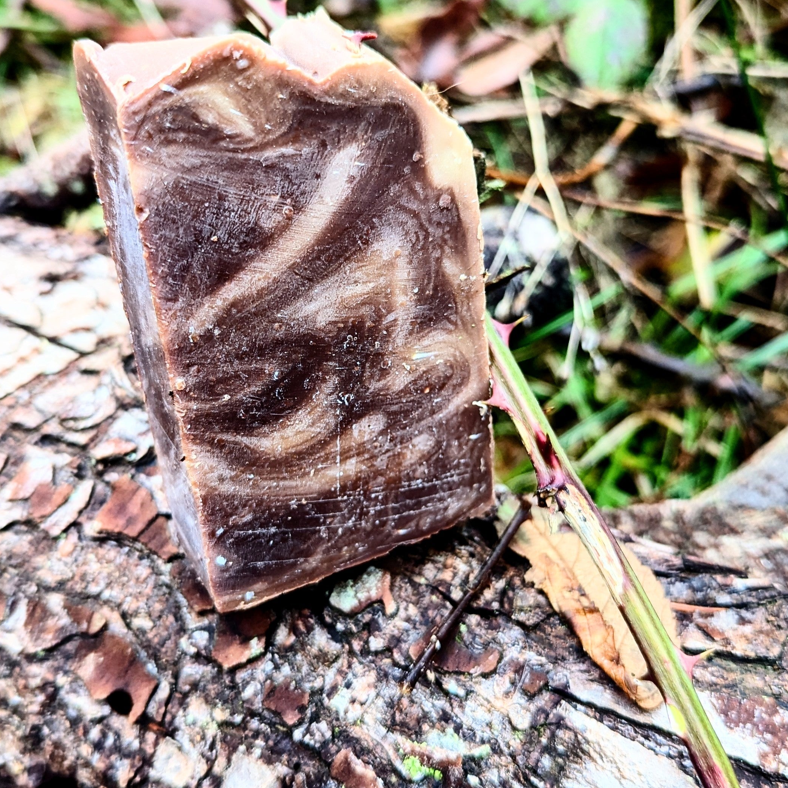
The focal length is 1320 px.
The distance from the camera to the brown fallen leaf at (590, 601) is 20.4 cm.
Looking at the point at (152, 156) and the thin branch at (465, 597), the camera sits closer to the point at (152, 156).
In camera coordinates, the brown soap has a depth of 18.9 cm.
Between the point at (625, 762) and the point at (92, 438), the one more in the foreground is the point at (625, 762).
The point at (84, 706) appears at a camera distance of 20.5 cm.
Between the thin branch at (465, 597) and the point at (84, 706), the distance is 6.1 cm.
